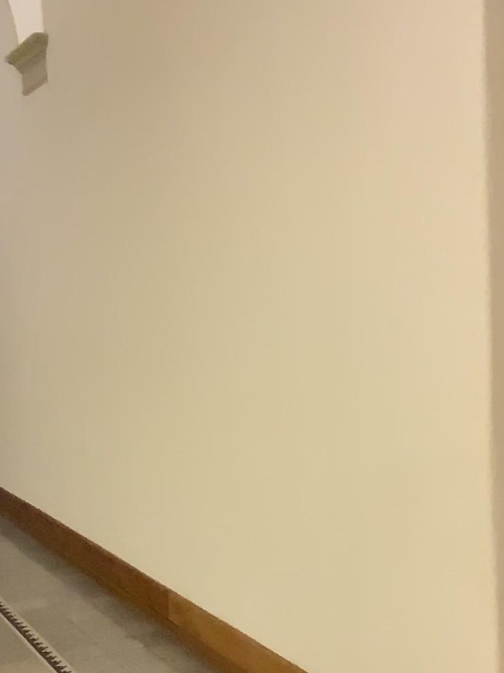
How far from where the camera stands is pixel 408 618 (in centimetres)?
346

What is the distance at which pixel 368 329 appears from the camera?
3574 mm

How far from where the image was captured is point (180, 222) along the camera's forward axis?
4.88 meters

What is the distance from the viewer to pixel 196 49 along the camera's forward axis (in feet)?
15.3

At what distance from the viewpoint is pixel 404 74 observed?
3285 mm

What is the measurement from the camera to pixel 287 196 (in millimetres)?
4012

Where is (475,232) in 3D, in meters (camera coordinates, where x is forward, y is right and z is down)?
(3.07, 0.63, -0.29)

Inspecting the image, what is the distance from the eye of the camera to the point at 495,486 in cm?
305

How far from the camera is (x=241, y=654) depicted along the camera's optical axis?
4566mm

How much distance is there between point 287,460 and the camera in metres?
4.15
